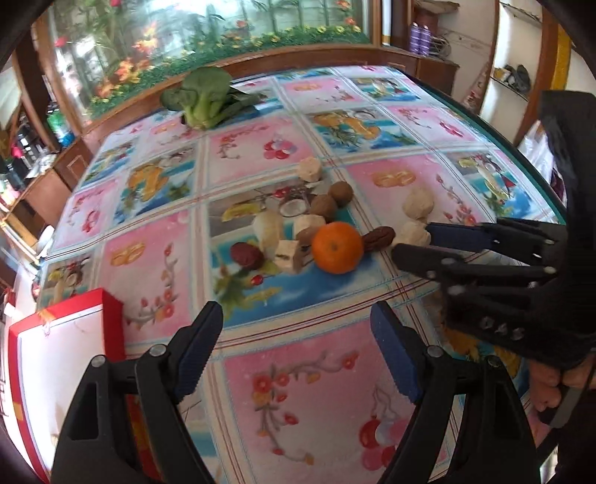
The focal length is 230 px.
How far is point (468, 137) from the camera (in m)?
0.263
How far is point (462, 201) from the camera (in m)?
0.190
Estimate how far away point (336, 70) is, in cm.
40.6
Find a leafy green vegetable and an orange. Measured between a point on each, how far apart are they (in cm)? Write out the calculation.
Leafy green vegetable: at (203, 97), depth ≈ 27.0 cm
Orange: at (337, 247), depth ≈ 14.2 cm
Difference across the image ≈ 27.5 cm
Depth difference = 27.0 − 14.2 = 12.8 cm
Distance = √(difference across the image² + depth difference²) = √(27.5² + 12.8²) = 30.3 cm
